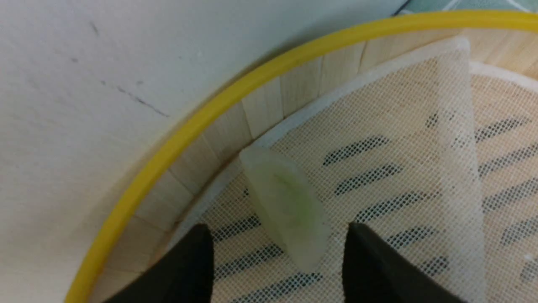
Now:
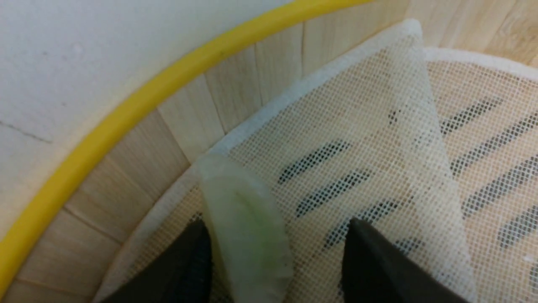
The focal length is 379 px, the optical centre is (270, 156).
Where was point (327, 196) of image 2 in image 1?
[365, 179]
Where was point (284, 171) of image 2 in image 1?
[330, 155]
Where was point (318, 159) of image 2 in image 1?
[362, 147]
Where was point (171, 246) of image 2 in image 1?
on the gripper
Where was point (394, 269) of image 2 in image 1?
on the gripper
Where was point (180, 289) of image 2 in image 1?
on the gripper
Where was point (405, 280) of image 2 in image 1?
on the gripper
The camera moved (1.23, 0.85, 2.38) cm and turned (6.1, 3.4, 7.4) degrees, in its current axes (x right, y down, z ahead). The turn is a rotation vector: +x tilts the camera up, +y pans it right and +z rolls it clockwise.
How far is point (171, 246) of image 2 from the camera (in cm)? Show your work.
Same point in image 1: it moves with the camera, so can't triangulate
Depth ≈ 9.8 cm
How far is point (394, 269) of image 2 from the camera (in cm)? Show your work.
Same point in image 1: it moves with the camera, so can't triangulate
Depth ≈ 8.6 cm
